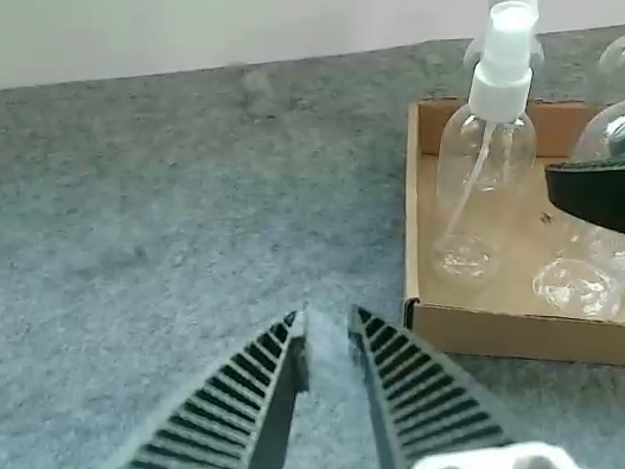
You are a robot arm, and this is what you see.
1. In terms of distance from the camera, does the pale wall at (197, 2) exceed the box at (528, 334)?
yep
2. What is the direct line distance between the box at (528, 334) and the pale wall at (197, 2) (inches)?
13.0 in
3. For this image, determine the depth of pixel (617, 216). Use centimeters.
16.0 cm
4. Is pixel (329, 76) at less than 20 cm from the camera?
nope
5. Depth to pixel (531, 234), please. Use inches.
11.7 in
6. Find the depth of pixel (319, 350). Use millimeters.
130 mm
